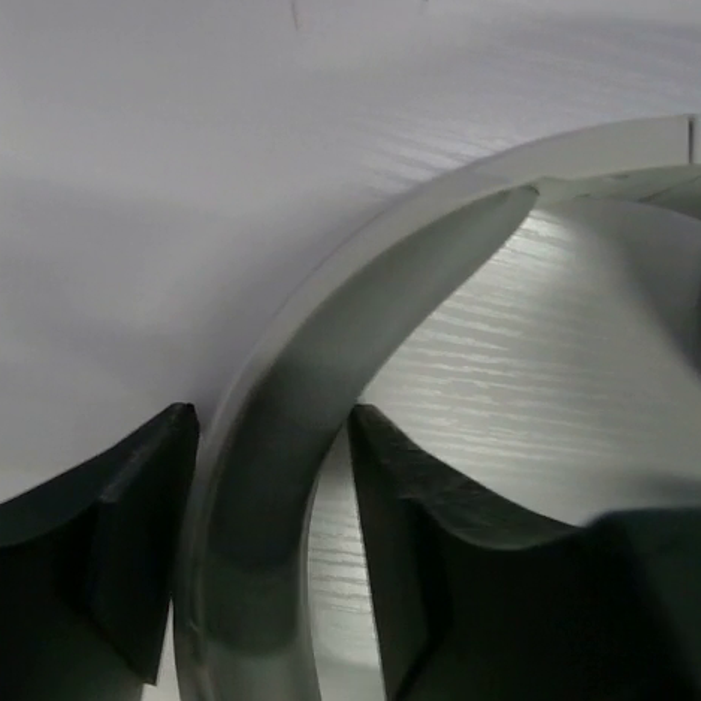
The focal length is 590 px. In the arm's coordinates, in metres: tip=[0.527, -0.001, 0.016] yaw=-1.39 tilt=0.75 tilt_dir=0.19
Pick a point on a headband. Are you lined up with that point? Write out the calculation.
Headband: pixel (408, 268)
Spot straight below the gripper: (269, 414)
Error right in the image ≈ 0.031 m
Error up in the image ≈ 0.037 m
Image right, in the arm's axes = (cos(yaw), sin(yaw)) = (cos(-1.39), sin(-1.39)) = (0.180, -0.984)
Image up, in the arm's axes = (-sin(yaw), cos(yaw)) = (0.984, 0.180)
Move = error right × image right + error up × image up = 0.031 × (0.180, -0.984) + 0.037 × (0.984, 0.180) = (0.042, -0.024) m
New position = tip + move = (0.527, -0.001) + (0.042, -0.024) = (0.569, -0.025) m
Distance to move = √(0.042² + (-0.024)²) = 0.048 m
Lined up (within 0.02 m)? 0.048 ≥ 0.02, so no
